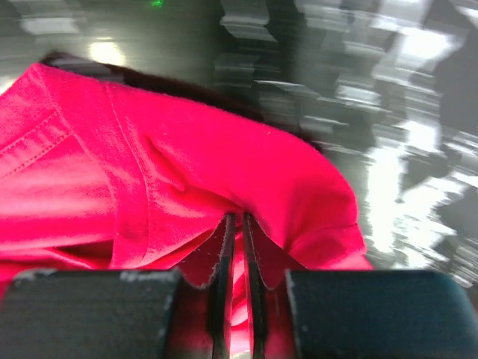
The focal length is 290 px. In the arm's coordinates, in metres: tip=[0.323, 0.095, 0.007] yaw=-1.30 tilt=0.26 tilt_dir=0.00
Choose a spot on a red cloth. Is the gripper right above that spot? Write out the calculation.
Red cloth: pixel (120, 176)
Spot straight below the gripper: (238, 220)
Gap right in the image: about -0.048 m
Gap up in the image: about 0.036 m
Image right, in the arm's axes = (cos(yaw), sin(yaw)) = (cos(-1.30), sin(-1.30)) = (0.267, -0.964)
Image up, in the arm's axes = (-sin(yaw), cos(yaw)) = (0.964, 0.267)
Move = gap right * image right + gap up * image up = -0.048 * (0.267, -0.964) + 0.036 * (0.964, 0.267) = (0.022, 0.056) m
New position = tip + move = (0.323, 0.095) + (0.022, 0.056) = (0.345, 0.151) m
Length of the move = sqrt(0.022^2 + 0.056^2) = 0.060 m
Lined up (within 0.02 m)? 0.060 >= 0.02, so no
